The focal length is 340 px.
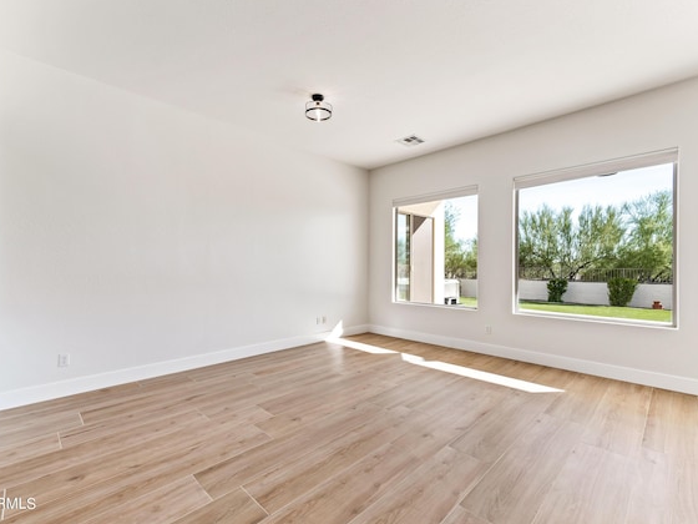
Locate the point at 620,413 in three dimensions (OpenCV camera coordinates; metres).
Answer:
(2.15, 1.20, 2.70)

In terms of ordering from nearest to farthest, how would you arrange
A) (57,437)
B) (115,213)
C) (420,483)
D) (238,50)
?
(420,483) < (57,437) < (238,50) < (115,213)

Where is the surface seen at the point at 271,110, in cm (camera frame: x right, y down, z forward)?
(-87, -167, 370)

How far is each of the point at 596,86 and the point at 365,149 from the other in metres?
2.70

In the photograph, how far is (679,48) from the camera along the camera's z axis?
2.67 meters

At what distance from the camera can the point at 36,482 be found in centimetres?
178

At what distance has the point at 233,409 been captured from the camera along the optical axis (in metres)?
2.73

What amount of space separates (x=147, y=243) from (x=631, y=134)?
5.06 meters

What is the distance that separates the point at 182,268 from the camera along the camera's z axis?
3706 millimetres

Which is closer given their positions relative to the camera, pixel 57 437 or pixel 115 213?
pixel 57 437

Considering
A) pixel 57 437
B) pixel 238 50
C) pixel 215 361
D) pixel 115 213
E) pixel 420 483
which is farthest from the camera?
pixel 215 361

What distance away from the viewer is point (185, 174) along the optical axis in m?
3.71

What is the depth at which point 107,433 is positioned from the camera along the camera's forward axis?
2.32m

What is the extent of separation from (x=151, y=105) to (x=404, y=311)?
431 cm

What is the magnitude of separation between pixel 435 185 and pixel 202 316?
12.1 feet

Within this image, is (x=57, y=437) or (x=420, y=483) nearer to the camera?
(x=420, y=483)

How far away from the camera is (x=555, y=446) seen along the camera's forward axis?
2218 mm

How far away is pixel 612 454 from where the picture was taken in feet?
6.94

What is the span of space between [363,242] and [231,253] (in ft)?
8.22

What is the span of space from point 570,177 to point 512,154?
2.35 ft

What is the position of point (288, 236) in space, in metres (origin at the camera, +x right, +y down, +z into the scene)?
(-0.86, -0.36, 4.75)

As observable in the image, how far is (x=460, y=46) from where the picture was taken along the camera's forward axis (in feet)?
8.67

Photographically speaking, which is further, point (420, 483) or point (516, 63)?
point (516, 63)
